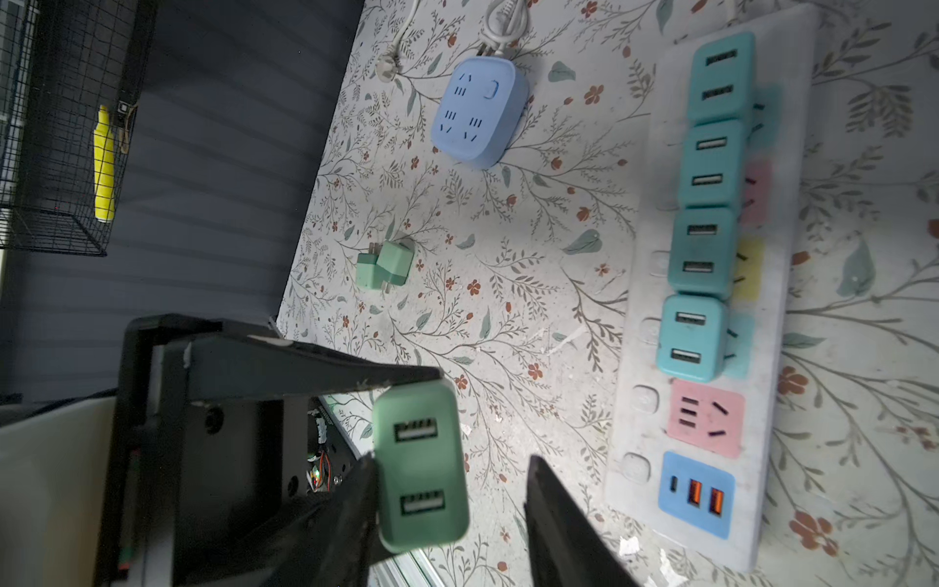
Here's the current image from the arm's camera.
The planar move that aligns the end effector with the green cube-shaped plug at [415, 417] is 0.9cm left and 1.3cm up.
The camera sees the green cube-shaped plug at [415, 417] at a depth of 9.6cm.
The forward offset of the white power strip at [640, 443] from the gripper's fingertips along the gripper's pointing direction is 8.5cm.
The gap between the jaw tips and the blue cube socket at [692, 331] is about 14.6cm.
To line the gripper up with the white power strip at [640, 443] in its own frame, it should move 12.5cm right and 9.5cm down.
